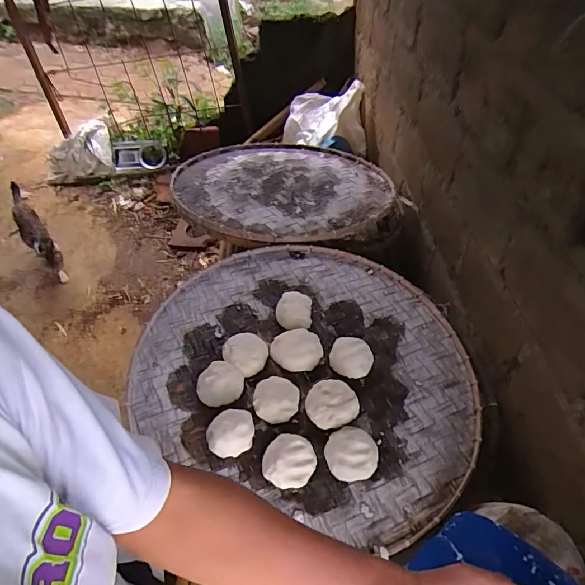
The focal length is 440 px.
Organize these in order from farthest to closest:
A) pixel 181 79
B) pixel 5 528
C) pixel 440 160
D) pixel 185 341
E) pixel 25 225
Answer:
1. pixel 181 79
2. pixel 25 225
3. pixel 440 160
4. pixel 185 341
5. pixel 5 528

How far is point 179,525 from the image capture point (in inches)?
14.64

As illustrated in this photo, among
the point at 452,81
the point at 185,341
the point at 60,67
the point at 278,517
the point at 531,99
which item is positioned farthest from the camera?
the point at 60,67

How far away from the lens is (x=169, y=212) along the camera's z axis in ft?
6.737

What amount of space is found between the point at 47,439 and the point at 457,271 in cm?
105.0

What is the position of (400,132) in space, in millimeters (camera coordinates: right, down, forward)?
(351, -518, 1411)

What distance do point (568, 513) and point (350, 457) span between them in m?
0.388

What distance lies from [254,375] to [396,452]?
1.028 ft

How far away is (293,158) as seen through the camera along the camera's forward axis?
58.86 inches

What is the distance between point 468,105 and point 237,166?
0.701 meters

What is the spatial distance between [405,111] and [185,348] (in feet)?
3.237

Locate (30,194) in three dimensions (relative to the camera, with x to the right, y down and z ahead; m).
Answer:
(-1.243, -0.466, 2.065)

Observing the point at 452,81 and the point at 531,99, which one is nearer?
the point at 531,99

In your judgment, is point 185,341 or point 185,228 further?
point 185,228

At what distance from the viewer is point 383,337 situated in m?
0.994

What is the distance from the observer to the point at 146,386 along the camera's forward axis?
2.832 ft

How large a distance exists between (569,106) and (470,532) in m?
0.671

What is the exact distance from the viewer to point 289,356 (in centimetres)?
91.2

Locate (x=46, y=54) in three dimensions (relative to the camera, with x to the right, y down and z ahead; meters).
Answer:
(-1.242, -1.202, 2.198)

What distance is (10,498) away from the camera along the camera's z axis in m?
0.221

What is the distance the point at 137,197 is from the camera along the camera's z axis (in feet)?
6.867

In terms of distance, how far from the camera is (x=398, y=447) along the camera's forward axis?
826mm
